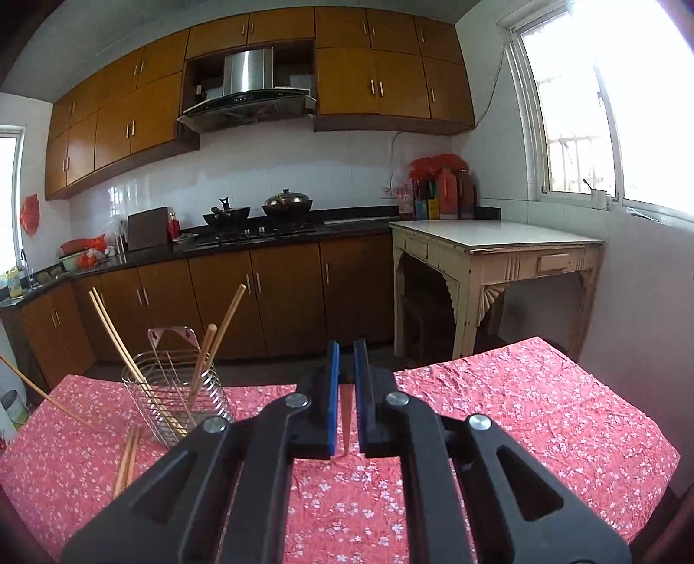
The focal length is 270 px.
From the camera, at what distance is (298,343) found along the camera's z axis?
5.067 ft

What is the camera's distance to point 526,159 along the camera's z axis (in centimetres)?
113.7

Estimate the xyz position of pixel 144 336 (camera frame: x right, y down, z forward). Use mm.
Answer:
(-1321, 351, 1354)

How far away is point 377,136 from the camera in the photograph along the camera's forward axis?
70.11 inches

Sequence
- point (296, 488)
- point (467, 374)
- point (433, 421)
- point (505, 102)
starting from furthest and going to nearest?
1. point (505, 102)
2. point (467, 374)
3. point (296, 488)
4. point (433, 421)

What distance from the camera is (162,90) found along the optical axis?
109.1 centimetres

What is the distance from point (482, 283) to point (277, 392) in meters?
0.603

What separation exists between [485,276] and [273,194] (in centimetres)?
155.6

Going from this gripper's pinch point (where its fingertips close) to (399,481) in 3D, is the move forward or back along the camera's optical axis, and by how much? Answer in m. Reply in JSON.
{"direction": "forward", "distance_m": 0.119}

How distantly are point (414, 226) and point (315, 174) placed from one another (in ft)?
3.225

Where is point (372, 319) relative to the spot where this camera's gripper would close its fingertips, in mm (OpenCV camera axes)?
(158, 182, 1442)

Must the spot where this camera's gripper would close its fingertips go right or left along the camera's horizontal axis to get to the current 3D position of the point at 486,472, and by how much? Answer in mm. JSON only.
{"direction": "right", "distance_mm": 34}

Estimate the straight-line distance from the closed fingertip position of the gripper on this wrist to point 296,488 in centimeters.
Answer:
24.5

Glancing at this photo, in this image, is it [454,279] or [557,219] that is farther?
[557,219]

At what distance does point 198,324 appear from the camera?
1397 mm

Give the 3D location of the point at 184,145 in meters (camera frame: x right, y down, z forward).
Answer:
(-1.111, -0.947, 1.410)

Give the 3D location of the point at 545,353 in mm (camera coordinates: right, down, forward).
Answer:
(436, 154, 447)

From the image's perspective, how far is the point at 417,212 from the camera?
1.814 meters

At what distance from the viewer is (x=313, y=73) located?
1.405 m

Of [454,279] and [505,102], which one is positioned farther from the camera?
[505,102]

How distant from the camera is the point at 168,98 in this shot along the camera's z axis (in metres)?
1.124

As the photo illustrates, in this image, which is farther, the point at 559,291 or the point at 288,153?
the point at 288,153

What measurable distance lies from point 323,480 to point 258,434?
0.277m

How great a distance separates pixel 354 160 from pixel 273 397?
1.786 m

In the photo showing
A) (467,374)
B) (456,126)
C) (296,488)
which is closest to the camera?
(296,488)

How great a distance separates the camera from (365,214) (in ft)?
6.309

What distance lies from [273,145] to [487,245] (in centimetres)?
163.7
